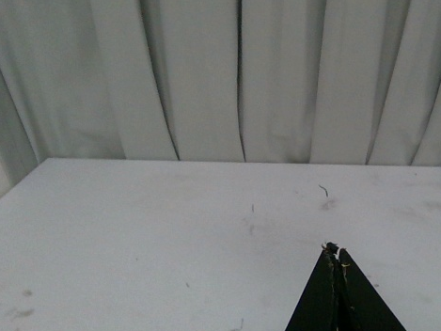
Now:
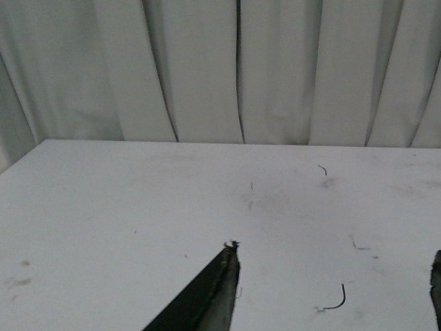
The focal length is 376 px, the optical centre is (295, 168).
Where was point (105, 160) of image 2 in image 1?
[107, 180]
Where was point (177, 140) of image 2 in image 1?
[178, 159]
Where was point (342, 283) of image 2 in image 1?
hidden
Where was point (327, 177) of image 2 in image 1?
[328, 198]
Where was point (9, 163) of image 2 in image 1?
[11, 184]
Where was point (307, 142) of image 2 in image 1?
[308, 161]
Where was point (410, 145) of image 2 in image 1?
[411, 163]
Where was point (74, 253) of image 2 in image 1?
[76, 281]
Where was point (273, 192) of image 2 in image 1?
[274, 215]
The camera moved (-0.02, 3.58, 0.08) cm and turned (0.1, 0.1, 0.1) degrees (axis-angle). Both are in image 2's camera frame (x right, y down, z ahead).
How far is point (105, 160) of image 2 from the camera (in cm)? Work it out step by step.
Same point in image 1: (107, 180)
Lens distortion: small
With the camera's turn undone = (107, 180) rotated by (-0.1, -0.1, -0.1) degrees = (106, 181)
Disparity in y = 181 − 160 = 21 px
Pixels from centre = 181 − 168 = 13 px
Depth = (focal length × move down − pixels from centre × move ahead) ÷ disparity = (376 × 3.58 − 13 × 0.08) ÷ 21 = (1346.08 − 1.04) ÷ 21 = 1345.04 ÷ 21 = 64.0 cm
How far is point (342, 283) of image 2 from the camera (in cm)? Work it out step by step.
Same point in image 1: hidden, so can't triangulate
Depth by eye ≈ 42.2 cm
